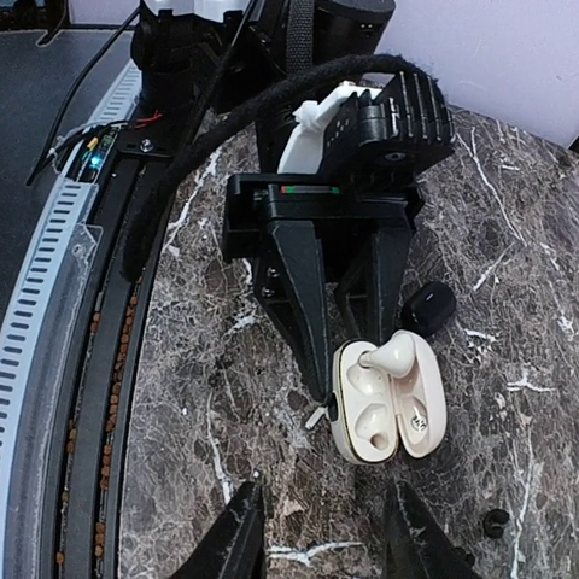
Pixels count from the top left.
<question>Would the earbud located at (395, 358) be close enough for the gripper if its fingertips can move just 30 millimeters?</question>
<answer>no</answer>
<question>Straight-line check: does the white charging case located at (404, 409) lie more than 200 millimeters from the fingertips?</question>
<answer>no</answer>
